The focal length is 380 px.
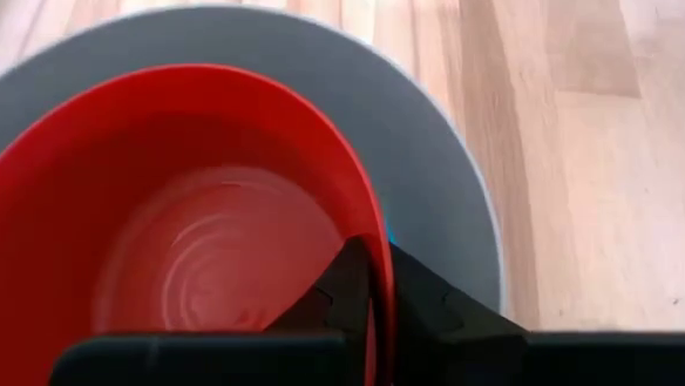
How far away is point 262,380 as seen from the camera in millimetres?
35

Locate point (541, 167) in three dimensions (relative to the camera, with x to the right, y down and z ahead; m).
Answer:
(0.107, -0.014, 0.206)

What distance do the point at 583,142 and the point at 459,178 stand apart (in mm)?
127

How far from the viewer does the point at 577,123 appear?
21.7cm

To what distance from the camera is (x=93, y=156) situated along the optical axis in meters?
0.120

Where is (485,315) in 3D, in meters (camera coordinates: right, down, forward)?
(0.024, 0.021, 0.064)

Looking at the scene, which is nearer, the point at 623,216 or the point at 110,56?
the point at 110,56

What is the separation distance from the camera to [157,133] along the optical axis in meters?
0.125

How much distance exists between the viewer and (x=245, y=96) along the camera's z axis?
11.5 cm

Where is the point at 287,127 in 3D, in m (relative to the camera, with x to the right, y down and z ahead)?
(-0.017, -0.020, 0.116)

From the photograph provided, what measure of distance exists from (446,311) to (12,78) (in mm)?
146

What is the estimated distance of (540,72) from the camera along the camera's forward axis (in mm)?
228

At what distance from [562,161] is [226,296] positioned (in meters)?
0.186

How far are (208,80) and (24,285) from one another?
8.4cm

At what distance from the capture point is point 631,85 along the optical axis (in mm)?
229

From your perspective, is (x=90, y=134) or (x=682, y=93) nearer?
(x=90, y=134)

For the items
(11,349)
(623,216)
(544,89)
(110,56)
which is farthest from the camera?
(544,89)

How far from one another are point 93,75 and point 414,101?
116 millimetres

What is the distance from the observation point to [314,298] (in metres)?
0.070

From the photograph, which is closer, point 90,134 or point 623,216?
point 90,134

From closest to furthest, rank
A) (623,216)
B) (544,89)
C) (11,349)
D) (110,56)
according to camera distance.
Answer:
1. (11,349)
2. (110,56)
3. (623,216)
4. (544,89)

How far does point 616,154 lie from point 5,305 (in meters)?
0.278

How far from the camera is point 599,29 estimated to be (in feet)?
0.795
